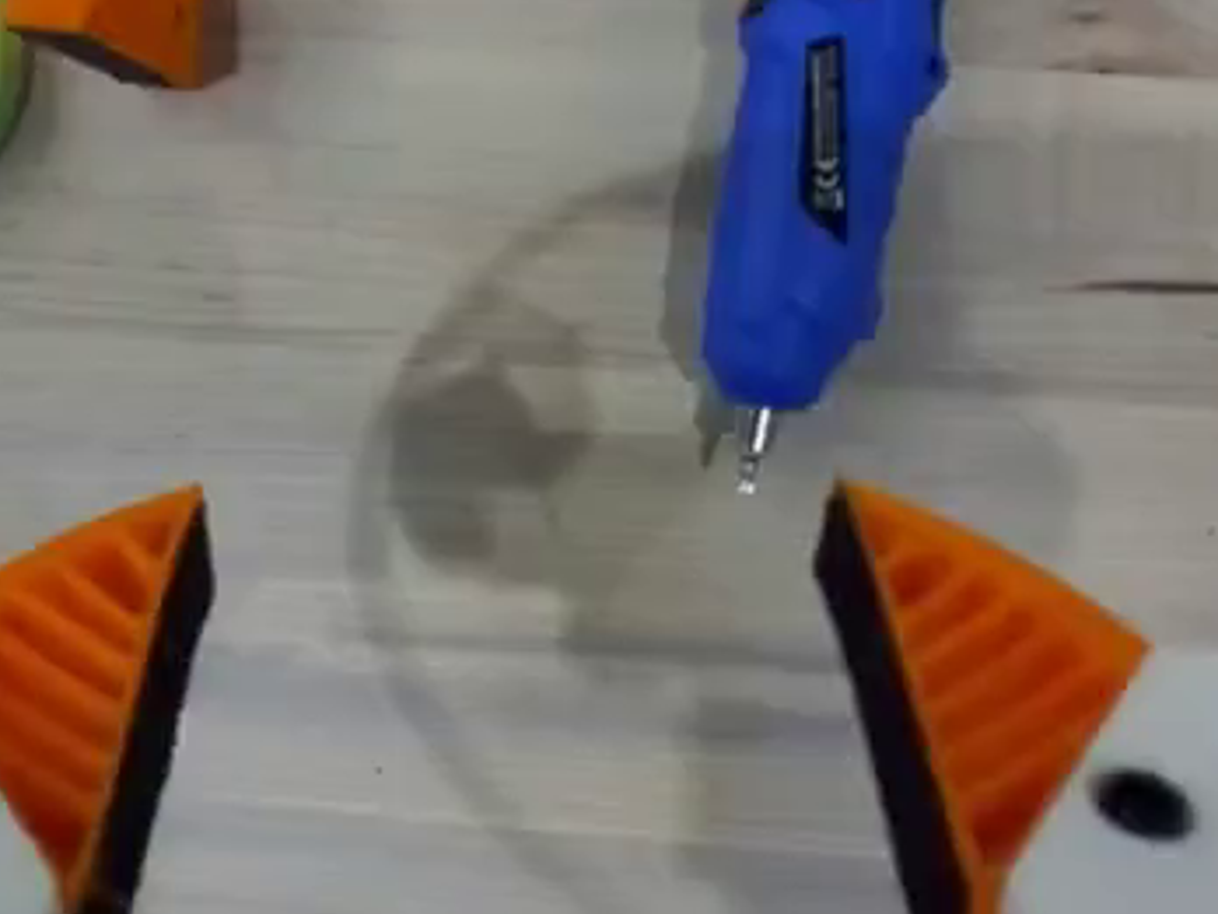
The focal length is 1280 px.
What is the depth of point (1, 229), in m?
0.387
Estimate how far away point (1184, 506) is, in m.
0.375
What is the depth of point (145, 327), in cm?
38.9
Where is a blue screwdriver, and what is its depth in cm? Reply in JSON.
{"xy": [845, 78], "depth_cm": 32.4}
